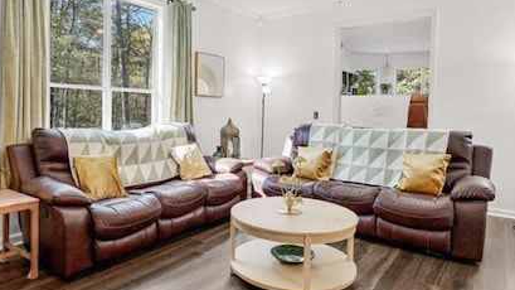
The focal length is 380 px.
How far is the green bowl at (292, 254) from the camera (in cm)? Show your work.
Edges: (270, 252), (315, 255)
Real size ≈ 32.9 cm
Size in the image = √((315 − 270)² + (255 − 252)²) = 45 px
Depth = focal length × real size / size in the image = 380 × 32.9 / 45 = 277.8 cm
